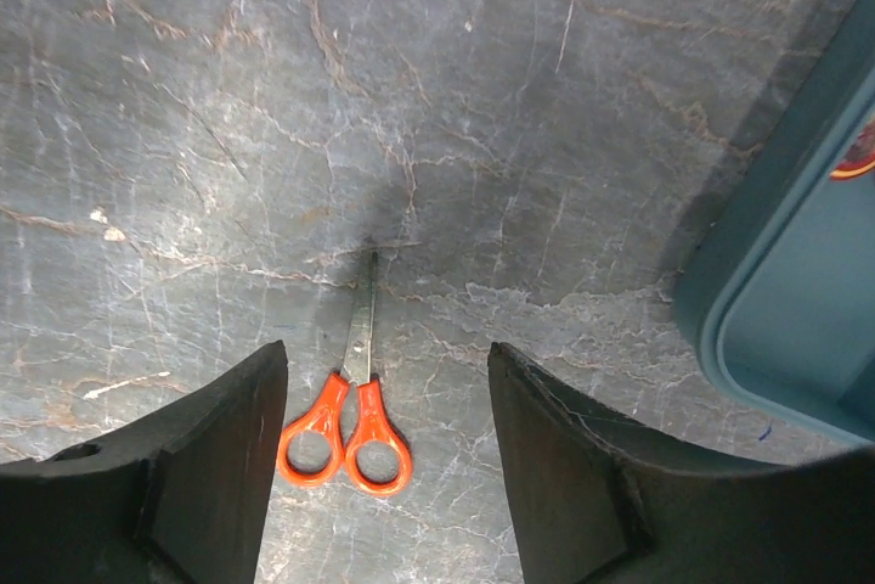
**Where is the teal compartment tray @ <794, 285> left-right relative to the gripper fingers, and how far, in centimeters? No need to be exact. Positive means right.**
+13

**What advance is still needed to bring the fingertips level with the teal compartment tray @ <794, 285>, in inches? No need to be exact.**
1

